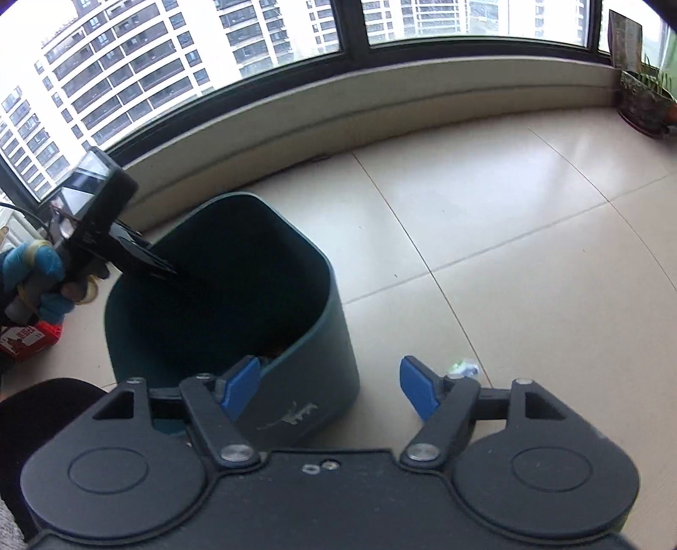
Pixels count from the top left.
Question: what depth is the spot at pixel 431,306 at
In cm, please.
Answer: 54.4 cm

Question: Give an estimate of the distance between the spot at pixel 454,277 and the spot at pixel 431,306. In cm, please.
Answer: 7.9 cm

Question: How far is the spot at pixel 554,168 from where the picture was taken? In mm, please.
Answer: 688 mm

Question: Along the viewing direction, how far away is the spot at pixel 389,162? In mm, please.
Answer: 800 mm

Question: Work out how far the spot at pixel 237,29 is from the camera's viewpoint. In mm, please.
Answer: 580 mm

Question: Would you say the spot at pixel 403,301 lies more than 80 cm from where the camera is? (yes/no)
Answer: No

